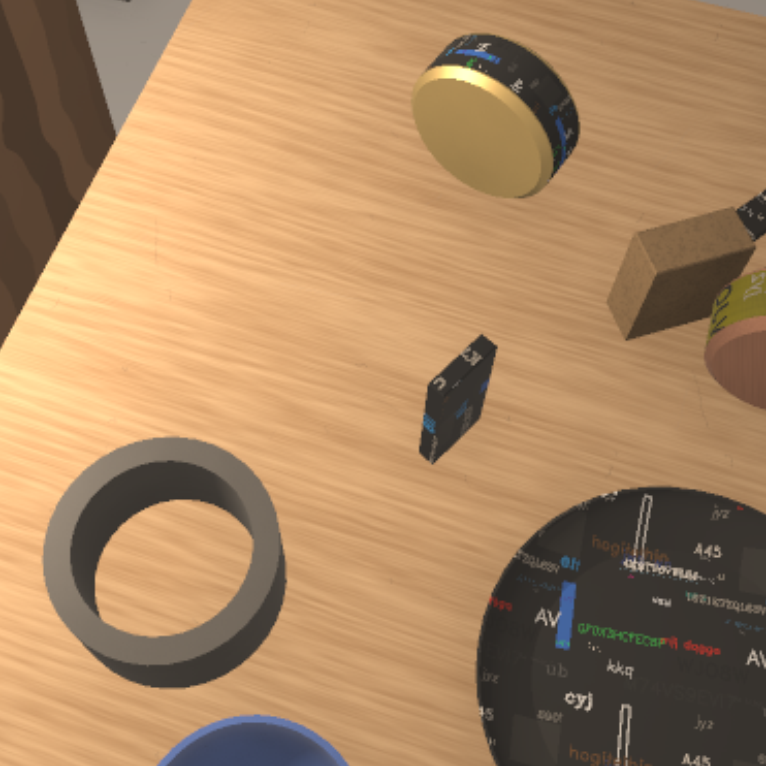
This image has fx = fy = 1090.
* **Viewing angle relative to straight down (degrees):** 26
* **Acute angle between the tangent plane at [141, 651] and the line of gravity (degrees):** 89
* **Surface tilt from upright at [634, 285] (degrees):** 0
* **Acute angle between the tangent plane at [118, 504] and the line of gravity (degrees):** 0
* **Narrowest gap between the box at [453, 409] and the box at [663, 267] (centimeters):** 9
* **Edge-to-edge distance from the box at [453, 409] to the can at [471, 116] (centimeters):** 12
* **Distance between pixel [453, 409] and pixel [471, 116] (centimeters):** 16
